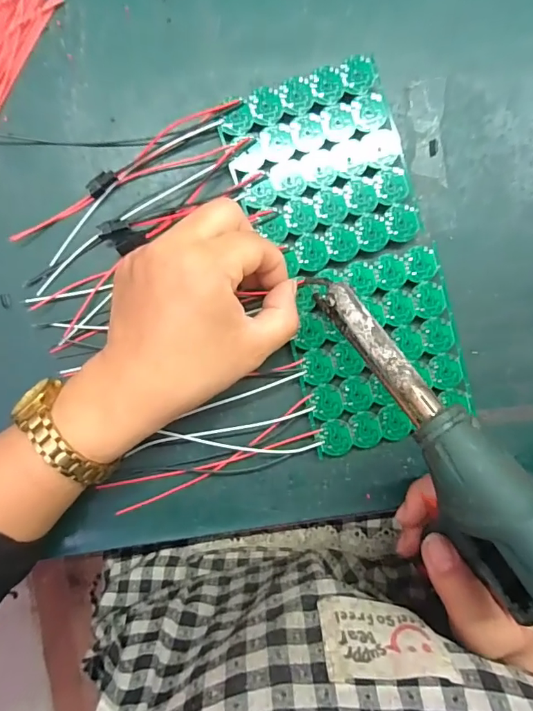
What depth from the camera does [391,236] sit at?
0.268 m

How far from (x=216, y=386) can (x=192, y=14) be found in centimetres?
21.9

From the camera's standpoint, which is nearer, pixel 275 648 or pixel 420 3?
pixel 275 648

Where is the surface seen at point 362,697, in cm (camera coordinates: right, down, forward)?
(4.0, 14.3, 19.3)

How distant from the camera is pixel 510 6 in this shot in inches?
10.60

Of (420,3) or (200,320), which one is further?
(420,3)

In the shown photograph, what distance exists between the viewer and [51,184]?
10.69 inches

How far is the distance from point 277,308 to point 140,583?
0.796ft

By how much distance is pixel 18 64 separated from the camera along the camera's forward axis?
0.266 metres

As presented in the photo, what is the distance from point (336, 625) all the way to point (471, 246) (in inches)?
8.68

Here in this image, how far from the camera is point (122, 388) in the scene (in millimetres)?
215

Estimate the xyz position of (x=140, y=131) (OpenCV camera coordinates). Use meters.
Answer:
(-0.076, -0.134, 0.277)

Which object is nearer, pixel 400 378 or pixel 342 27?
pixel 400 378

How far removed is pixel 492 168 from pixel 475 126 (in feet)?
0.088

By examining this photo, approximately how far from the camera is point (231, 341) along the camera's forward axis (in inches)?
8.69

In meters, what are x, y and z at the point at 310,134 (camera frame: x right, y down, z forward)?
(0.025, -0.127, 0.265)

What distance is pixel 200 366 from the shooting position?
0.216 metres

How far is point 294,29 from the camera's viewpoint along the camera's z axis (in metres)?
0.272

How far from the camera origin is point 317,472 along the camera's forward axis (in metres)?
0.285

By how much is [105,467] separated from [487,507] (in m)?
0.177

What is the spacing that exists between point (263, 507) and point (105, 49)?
288mm
